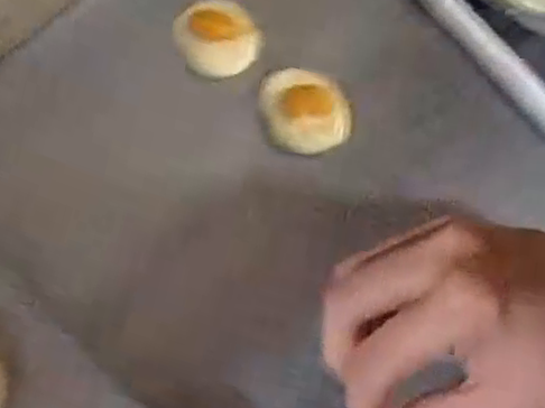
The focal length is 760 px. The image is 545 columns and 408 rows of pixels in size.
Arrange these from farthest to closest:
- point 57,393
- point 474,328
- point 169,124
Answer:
1. point 169,124
2. point 57,393
3. point 474,328

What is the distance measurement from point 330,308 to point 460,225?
6.0 cm

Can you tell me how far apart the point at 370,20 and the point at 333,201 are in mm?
183

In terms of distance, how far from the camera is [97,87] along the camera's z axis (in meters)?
0.66

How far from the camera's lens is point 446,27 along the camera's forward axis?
678 mm

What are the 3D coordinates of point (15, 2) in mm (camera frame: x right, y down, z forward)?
(-220, -172, 638)

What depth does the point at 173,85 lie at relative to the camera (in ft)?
2.14

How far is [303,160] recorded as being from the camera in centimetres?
64.0

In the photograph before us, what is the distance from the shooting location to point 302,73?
65.0 centimetres

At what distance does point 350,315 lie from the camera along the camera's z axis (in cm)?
30.1

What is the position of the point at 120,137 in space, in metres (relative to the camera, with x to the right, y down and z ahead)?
(-0.129, -0.057, 0.640)

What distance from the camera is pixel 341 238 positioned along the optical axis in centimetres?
64.4

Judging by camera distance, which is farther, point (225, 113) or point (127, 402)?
point (225, 113)

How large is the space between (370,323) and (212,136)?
1.201 ft

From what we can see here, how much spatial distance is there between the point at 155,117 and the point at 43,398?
24.3 cm

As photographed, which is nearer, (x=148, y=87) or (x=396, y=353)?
(x=396, y=353)

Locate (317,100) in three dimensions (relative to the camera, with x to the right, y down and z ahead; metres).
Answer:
(0.038, -0.087, 0.645)

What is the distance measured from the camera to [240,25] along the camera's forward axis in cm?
67.9

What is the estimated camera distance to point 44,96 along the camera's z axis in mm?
650

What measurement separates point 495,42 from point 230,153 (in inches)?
9.63

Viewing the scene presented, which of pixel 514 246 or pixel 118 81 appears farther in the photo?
pixel 118 81

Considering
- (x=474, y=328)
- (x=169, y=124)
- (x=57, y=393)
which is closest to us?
(x=474, y=328)

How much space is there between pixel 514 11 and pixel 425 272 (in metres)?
0.45
